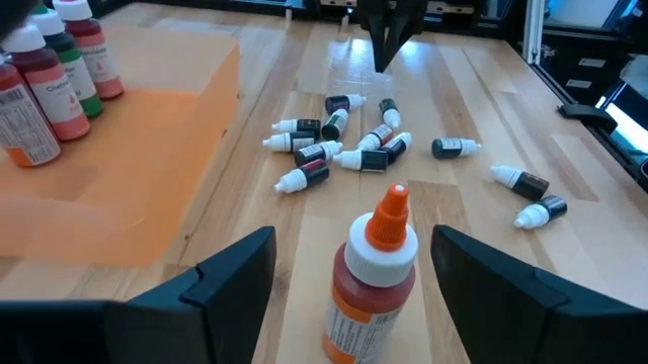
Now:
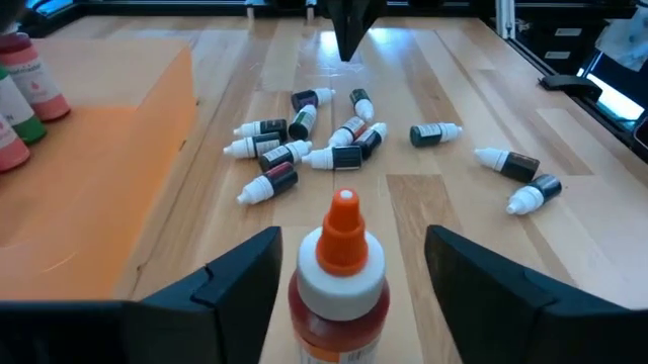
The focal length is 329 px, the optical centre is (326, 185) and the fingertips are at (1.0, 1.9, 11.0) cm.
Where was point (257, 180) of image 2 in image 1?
[294, 172]
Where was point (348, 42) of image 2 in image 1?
[384, 55]
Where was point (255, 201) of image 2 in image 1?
[290, 191]
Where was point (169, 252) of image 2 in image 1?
[212, 226]
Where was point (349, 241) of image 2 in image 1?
[396, 223]
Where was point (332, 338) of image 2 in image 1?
[368, 300]
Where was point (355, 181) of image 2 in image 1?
[379, 183]
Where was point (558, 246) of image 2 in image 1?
[557, 260]
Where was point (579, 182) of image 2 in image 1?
[584, 206]
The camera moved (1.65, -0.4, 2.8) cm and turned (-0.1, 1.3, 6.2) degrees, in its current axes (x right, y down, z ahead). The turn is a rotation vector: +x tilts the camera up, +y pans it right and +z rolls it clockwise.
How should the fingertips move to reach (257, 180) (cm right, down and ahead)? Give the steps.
In image 1: (294, 172)
Lens distortion: small
Without the rotation = (294, 172) rotated by (0.1, -1.3, -6.2) degrees = (285, 175)
Shift in x = 285 - 257 = 28 px
Pixels from centre = 285 - 326 = -41 px
Depth = (focal length * move right - pixels from centre * move ahead) / shift = (329 * 1.65 - (-41) * 2.8) / 28 = (542.85 - (-114.8)) / 28 = 657.65 / 28 = 23.5 cm
Right of the camera = (x - centre x) * depth / focal length = (257 - 326) * 23.5 / 329 = -4.9 cm
Down from the camera = (y - centre y) * depth / focal length = (180 - 185) * 23.5 / 329 = -0.4 cm
From the fingertips = (right, down, depth) - fingertips = (-4.9, -0.4, 23.5) - (1.0, 1.9, 11.0) = (-5.9, -2.3, 12.5) cm
If I closed now, would that point be between the fingertips? no
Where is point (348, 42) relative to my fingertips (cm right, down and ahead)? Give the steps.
In image 1: (384, 55)
Lens distortion: small
Without the rotation = (384, 55) rotated by (0.1, -1.3, -6.2) degrees = (362, 50)
Shift in x = 362 - 348 = 14 px
Pixels from centre = 362 - 326 = 36 px
Depth = (focal length * move right - pixels from centre * move ahead) / shift = (329 * 1.65 - 36 * 2.8) / 14 = (542.85 - 100.8) / 14 = 442.05 / 14 = 31.6 cm
Right of the camera = (x - centre x) * depth / focal length = (348 - 326) * 31.6 / 329 = 2.1 cm
Down from the camera = (y - centre y) * depth / focal length = (42 - 185) * 31.6 / 329 = -13.7 cm
From the fingertips = (right, down, depth) - fingertips = (2.1, -13.7, 31.6) - (1.0, 1.9, 11.0) = (1.1, -15.6, 20.6) cm
If I closed now, would that point be between the fingertips? no
